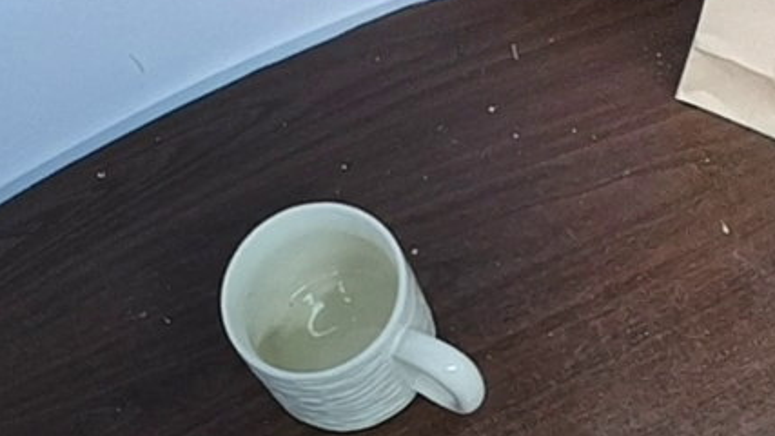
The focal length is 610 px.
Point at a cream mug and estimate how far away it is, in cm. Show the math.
Pixel: (322, 300)
Opposite edges: (269, 220), (392, 415)
Size in the image = √((392 - 269)² + (415 - 220)²) = 231 px
Real size ≈ 12.1 cm
Distance from the camera = focal length · real size / size in the image = 610 · 12.1 / 231 = 32.0 cm
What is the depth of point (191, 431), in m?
0.355
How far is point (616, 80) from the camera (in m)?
0.398
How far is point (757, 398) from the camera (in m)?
0.286
